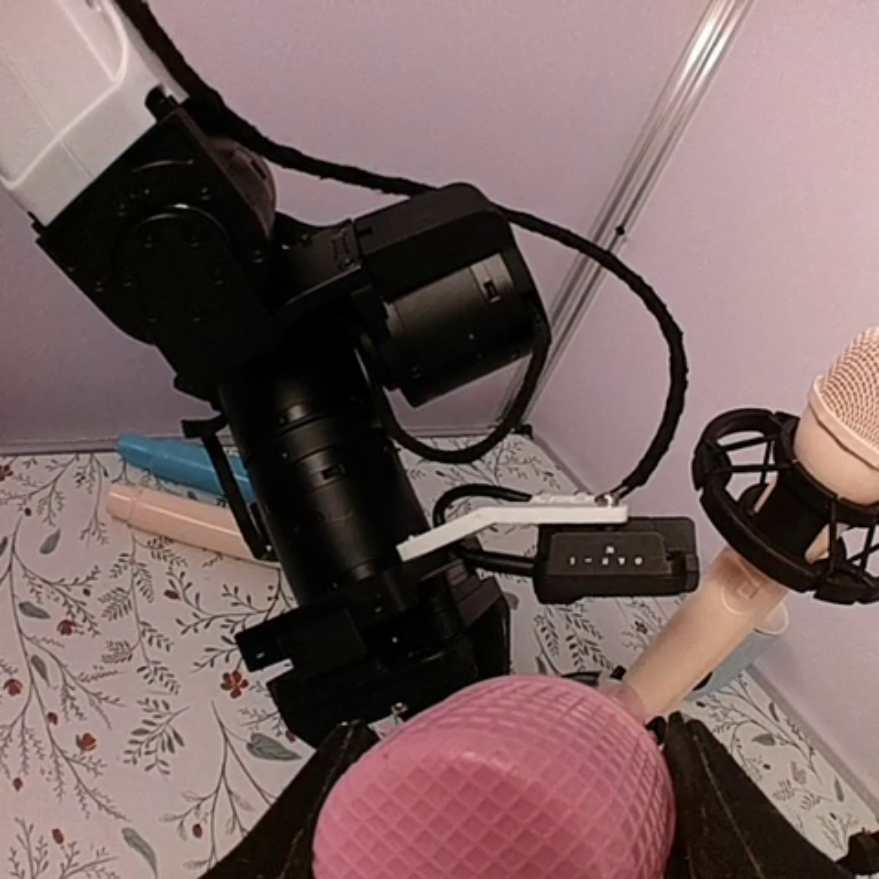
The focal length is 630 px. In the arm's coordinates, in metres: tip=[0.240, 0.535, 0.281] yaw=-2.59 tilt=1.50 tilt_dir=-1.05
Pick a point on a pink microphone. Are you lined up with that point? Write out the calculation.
Pink microphone: at (526, 777)
Going straight down, the gripper lands at: (517, 755)
Error right in the picture ≈ -0.011 m
Error up in the picture ≈ -0.020 m
Picture right, in the arm's axes = (cos(yaw), sin(yaw)) = (cos(-2.59), sin(-2.59)) = (-0.852, -0.524)
Picture up, in the arm's axes = (-sin(yaw), cos(yaw)) = (0.524, -0.852)
Move = error right * picture right + error up * picture up = -0.011 * (-0.852, -0.524) + (-0.020) * (0.524, -0.852) = (-0.001, 0.023) m
Target = tip + move = (0.240, 0.535) + (-0.001, 0.023) = (0.239, 0.558) m
Length of the move = sqrt((-0.001)^2 + 0.023^2) = 0.023 m
Lined up (within 0.02 m)? 0.023 >= 0.02, so no
